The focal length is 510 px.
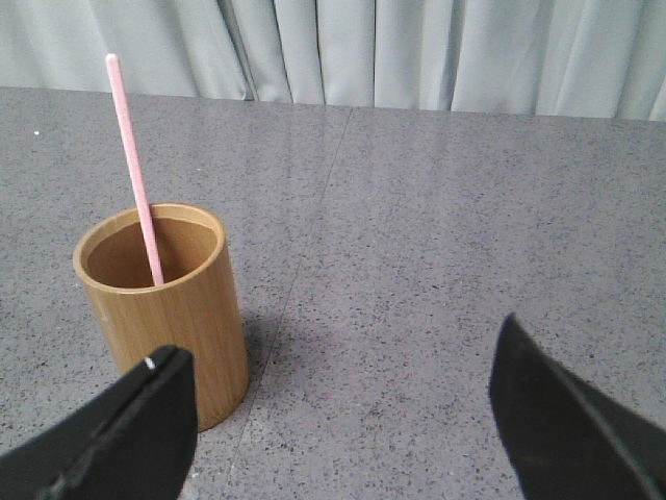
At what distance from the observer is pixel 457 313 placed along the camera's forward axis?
0.42 metres

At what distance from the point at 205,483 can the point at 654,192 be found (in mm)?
521

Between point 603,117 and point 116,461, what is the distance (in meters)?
0.75

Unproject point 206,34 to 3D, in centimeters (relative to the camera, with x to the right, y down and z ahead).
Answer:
(-17.1, -28.1, 71.6)

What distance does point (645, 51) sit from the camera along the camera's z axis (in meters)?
0.64

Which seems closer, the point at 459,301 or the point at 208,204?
the point at 459,301

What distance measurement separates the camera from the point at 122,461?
0.08 m

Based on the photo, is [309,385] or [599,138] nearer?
[309,385]

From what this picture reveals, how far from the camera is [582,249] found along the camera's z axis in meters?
0.48

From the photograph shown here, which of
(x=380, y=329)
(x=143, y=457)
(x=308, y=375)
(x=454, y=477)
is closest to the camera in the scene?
(x=143, y=457)

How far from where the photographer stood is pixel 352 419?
345mm

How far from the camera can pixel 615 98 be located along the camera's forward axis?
26.39 inches

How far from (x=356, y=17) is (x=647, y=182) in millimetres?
395

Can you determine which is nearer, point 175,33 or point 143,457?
point 143,457

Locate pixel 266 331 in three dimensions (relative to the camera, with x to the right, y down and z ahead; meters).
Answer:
(-0.050, 0.075, 0.408)

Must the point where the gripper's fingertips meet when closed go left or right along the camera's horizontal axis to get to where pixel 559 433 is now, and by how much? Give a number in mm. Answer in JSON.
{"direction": "right", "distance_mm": 35}

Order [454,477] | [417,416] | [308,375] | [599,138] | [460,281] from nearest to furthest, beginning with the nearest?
1. [454,477]
2. [417,416]
3. [308,375]
4. [460,281]
5. [599,138]

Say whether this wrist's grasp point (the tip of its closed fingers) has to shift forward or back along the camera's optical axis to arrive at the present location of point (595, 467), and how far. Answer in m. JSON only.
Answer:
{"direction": "back", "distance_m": 0.043}

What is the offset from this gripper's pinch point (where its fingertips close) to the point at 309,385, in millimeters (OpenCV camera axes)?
(-17, 74, 250)

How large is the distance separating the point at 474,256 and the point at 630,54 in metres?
0.38

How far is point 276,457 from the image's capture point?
325 millimetres

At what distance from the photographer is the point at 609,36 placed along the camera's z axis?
24.60 inches

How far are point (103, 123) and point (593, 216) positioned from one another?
62.1 centimetres

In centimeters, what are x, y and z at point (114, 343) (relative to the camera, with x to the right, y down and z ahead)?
(-12.0, 5.9, 28.9)

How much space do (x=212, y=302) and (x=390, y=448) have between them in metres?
0.15

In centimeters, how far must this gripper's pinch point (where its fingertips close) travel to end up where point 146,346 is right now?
19.8

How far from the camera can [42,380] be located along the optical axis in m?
0.37
